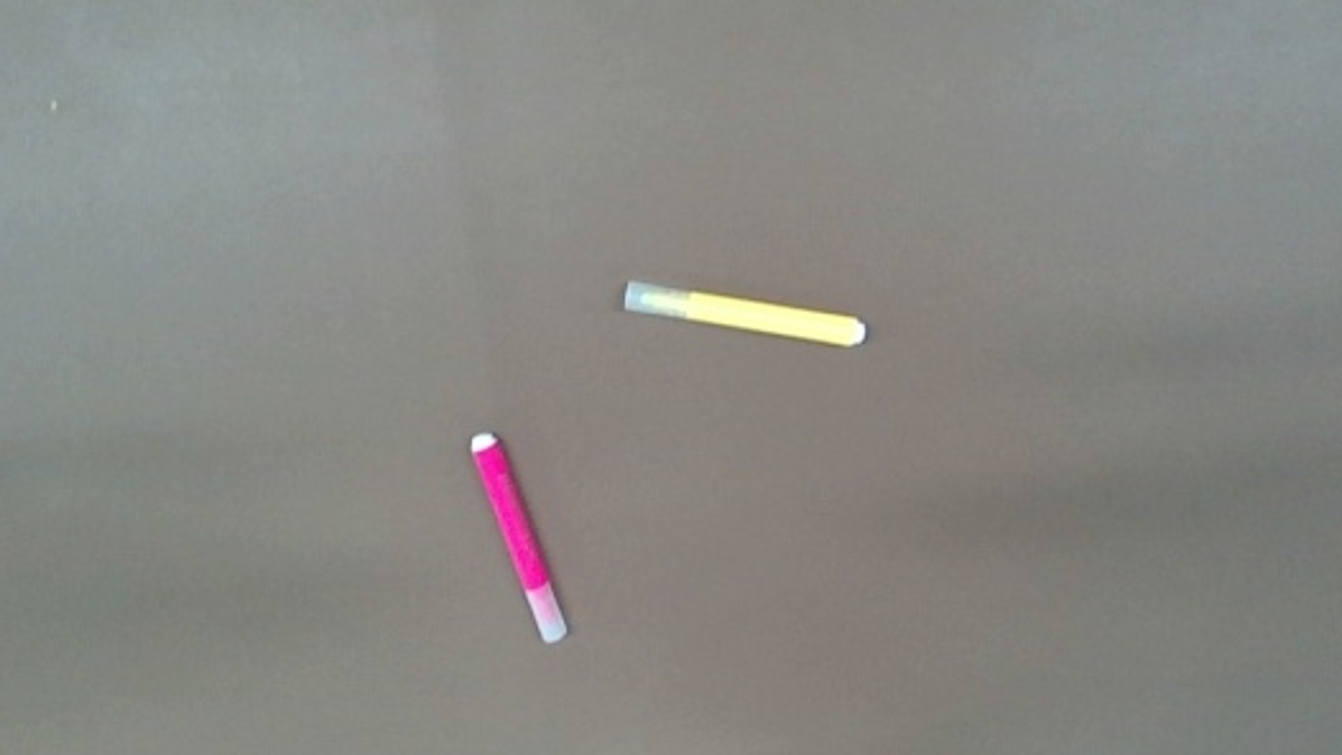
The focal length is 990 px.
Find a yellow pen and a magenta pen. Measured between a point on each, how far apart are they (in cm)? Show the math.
Yellow pen: pixel (746, 315), depth ≈ 54.0 cm
Magenta pen: pixel (516, 536), depth ≈ 58.2 cm
Gap across the image ≈ 18.3 cm
Depth gap = 58.2 − 54.0 = 4.2 cm
Distance = √(gap across the image² + depth gap²) = √(18.3² + 4.2²) = 18.8 cm
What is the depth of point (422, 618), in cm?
60.3
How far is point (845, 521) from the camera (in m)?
0.57
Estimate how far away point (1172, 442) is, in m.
0.56
